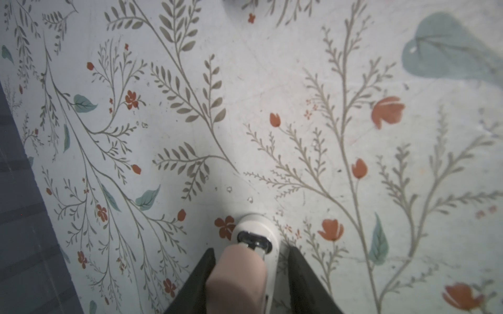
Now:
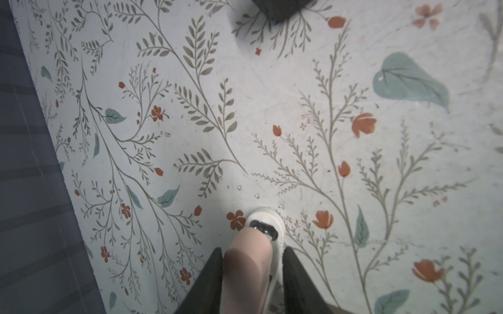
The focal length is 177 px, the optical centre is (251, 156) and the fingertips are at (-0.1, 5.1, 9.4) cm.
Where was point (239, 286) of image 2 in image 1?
out of view
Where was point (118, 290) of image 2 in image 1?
[98, 299]
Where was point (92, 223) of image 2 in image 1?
[67, 225]
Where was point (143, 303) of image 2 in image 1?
[124, 313]
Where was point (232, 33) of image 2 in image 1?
out of view
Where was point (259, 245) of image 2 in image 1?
[249, 268]
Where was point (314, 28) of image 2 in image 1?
out of view
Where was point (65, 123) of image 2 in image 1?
[31, 113]
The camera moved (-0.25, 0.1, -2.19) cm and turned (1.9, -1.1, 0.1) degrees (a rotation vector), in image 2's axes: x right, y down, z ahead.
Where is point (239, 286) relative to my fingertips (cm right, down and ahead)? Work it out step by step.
In image 1: out of view, so can't triangulate
Depth by eye ≈ 8.5 cm
Right of the camera ≈ -0.6 cm
Down from the camera ≈ 5.8 cm
From the fingertips = (right, down, depth) - fingertips = (-0.6, 5.8, 8.5) - (-0.1, 5.1, 9.4) = (-0.5, 0.7, -0.9) cm
Between the fingers? yes
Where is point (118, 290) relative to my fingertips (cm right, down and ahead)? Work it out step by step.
In image 1: (98, 299)
Lens distortion: small
With the camera's turn undone = (98, 299) rotated by (-1.9, 1.1, -0.1) degrees = (100, 307)
Shift in x = 100 - 118 = -18 px
Pixels from centre = 100 - 251 = -151 px
Depth = (focal length × move right - pixels from centre × move ahead) / shift = (177 × (-0.25) - (-151) × (-2.19)) / (-18) = (-44.25 - 330.69) / (-18) = -374.94 / (-18) = 20.8 cm
Right of the camera ≈ -15.7 cm
Down from the camera ≈ 14.8 cm
From the fingertips = (right, down, depth) - fingertips = (-15.7, 14.8, 20.8) - (-0.1, 5.1, 9.4) = (-15.6, 9.7, 11.4) cm
Between the fingers? no
